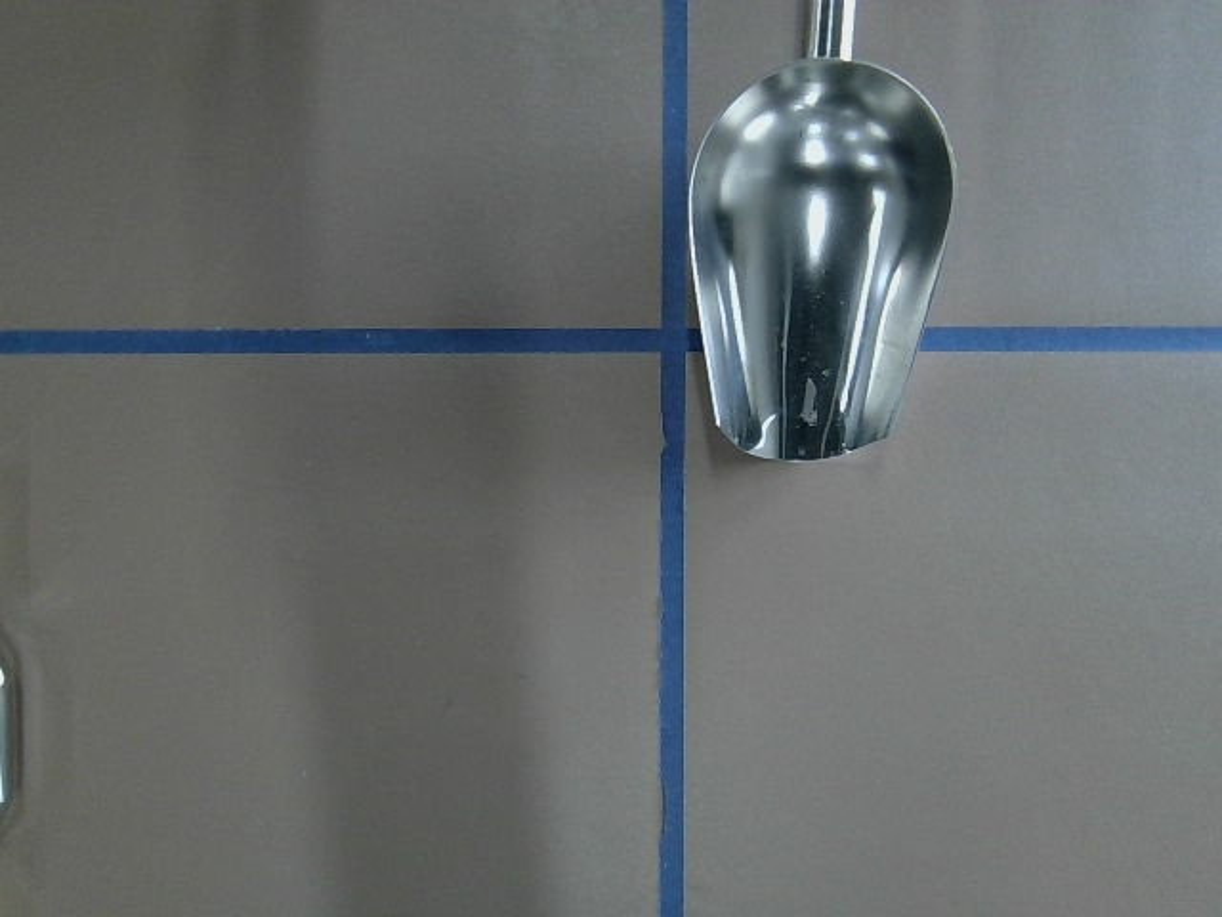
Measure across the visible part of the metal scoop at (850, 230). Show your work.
Actual size ≈ 9.5 cm
Endpoints: (688, 230), (946, 230)
Size in pixels = 946 − 688 = 258 px
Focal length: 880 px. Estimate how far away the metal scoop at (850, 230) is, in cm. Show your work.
Depth = focal length × actual size ÷ size in pixels = 880 × 9.5 ÷ 258 = 32.4 cm
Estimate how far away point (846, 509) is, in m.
0.363
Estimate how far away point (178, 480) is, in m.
0.366
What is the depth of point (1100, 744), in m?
0.361
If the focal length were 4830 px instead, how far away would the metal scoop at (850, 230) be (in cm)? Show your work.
Depth = focal length × actual size ÷ size in pixels = 4830 × 9.5 ÷ 258 = 177.8 cm
